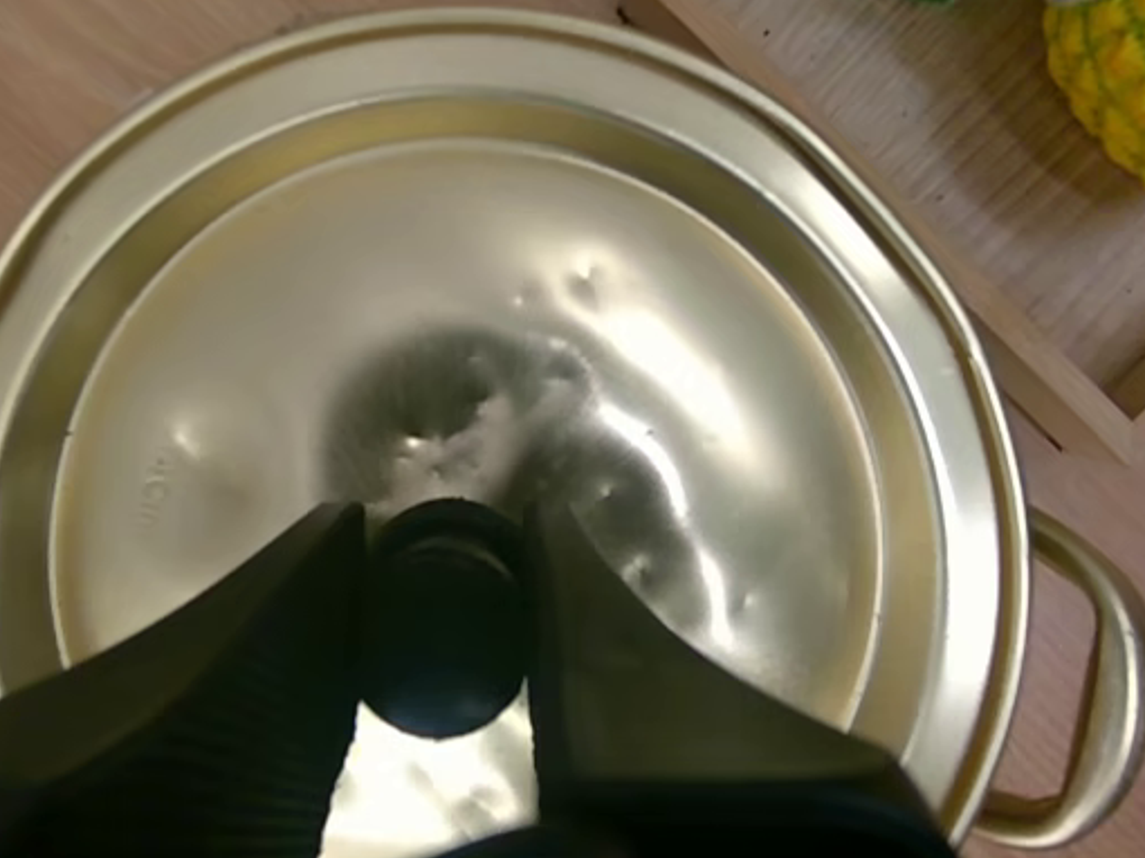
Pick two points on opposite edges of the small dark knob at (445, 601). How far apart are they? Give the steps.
Physical span ≈ 3.1 cm
Endpoints: (445, 499), (445, 737)
Span in pixels = 737 - 499 = 238 px
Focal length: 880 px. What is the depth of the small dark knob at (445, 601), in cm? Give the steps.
Depth = focal length · physical span / span in pixels = 880 · 3.1 / 238 = 11.5 cm
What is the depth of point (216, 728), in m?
0.076
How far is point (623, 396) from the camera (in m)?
0.141
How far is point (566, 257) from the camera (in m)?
0.140
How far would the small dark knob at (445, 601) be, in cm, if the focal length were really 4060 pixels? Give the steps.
Depth = focal length · physical span / span in pixels = 4060 · 3.1 / 238 = 52.9 cm
